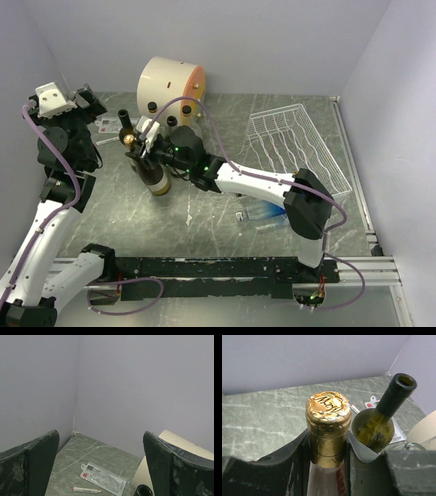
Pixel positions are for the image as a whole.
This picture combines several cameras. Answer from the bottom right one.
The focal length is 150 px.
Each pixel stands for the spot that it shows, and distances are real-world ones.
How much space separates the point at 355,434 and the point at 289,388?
0.370 meters

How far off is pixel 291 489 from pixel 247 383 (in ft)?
1.696

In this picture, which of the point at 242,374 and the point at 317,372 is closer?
the point at 242,374

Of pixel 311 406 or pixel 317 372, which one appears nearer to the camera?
pixel 311 406

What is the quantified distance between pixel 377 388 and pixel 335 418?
0.567 m

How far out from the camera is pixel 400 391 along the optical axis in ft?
0.547

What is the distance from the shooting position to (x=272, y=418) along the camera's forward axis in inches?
17.91

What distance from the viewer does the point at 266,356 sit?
0.449m

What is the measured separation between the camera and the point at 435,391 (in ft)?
1.659

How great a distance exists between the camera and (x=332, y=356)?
527 millimetres

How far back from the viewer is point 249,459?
1.224 ft

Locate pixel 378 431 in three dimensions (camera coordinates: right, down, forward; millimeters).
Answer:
(78, 25, 228)

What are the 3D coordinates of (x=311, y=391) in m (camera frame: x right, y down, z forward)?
(-0.064, -0.088, 0.543)

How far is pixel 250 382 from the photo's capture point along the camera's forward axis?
50.1cm

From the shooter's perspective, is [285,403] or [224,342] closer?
[224,342]

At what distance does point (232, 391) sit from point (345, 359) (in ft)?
1.385

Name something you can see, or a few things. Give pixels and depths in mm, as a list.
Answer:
- open green bottle [377, 418]: 219 mm

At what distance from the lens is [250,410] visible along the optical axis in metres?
0.460
